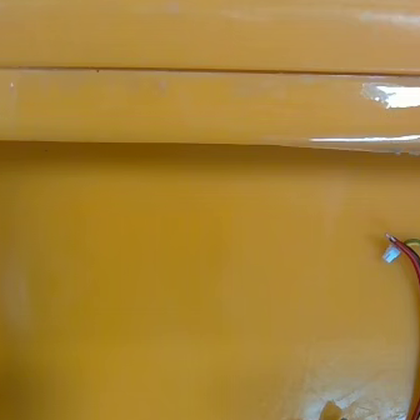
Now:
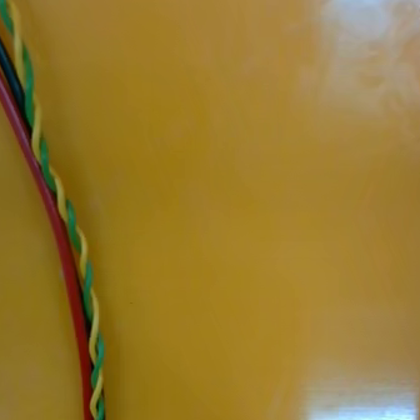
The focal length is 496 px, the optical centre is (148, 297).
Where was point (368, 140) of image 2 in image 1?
out of view
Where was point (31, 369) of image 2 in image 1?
[398, 398]
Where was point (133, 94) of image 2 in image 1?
out of view
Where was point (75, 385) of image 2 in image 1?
[414, 406]
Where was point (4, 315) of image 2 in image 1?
[394, 376]
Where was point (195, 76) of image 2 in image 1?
out of view
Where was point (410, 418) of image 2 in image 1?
out of view
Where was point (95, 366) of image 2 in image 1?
out of view
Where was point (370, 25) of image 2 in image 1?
out of view
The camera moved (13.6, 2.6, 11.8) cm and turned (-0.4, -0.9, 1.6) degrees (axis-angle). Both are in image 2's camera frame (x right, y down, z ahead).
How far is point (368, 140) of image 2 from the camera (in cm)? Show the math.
Match in image 1: out of view, so can't triangulate
Depth by eye ≈ 7.8 cm
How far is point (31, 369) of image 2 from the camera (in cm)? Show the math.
Match in image 1: (398, 398)
Lens distortion: small
Corrected for the turn = (398, 398) rotated by (0.4, 0.9, -1.6) degrees = (410, 388)
Shift in x = 410 - 31 = 379 px
Pixels from centre = 410 - 148 = 262 px
Depth = (focal length * move right - pixels from centre * move ahead) / shift = (496 * 13.6 - 262 * 11.8) / 379 = (6745.6 - 3091.6) / 379 = 3654 / 379 = 9.6 cm
